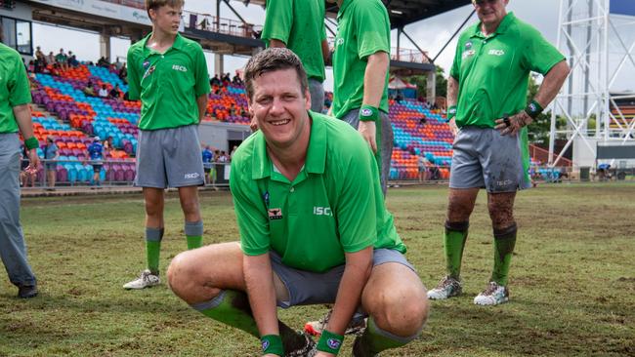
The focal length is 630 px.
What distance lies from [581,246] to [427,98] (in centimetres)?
4306

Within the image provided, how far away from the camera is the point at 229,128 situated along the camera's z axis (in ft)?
93.6

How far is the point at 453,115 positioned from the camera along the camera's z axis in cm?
522

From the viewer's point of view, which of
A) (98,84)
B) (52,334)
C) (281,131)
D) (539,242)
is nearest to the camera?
(281,131)

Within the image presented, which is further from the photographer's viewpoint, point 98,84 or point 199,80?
point 98,84

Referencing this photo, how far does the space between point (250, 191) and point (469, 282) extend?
3.14m

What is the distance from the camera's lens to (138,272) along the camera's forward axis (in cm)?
579

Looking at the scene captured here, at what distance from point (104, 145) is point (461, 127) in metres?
18.0

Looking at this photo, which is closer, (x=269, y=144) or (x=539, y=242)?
(x=269, y=144)

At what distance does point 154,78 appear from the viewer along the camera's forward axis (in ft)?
17.0

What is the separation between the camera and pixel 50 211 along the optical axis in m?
12.4

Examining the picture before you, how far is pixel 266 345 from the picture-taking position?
2.84 metres

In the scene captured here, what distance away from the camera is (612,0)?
135 ft

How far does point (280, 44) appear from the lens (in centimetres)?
415

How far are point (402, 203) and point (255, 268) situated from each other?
43.5 feet

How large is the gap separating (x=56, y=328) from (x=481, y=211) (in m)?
10.7

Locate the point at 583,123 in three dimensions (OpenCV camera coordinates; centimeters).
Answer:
(1842, -382, 4350)

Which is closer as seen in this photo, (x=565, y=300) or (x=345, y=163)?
(x=345, y=163)

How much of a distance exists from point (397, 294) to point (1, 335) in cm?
243

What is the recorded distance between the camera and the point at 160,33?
520cm

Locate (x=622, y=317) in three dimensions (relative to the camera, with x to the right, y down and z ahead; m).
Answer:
(2.02, 0.92, 4.16)

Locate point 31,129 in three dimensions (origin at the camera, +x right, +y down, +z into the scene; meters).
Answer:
(-2.27, -0.39, 5.00)

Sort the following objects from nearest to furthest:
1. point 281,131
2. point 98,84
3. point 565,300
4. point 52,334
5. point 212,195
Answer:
point 281,131 → point 52,334 → point 565,300 → point 212,195 → point 98,84
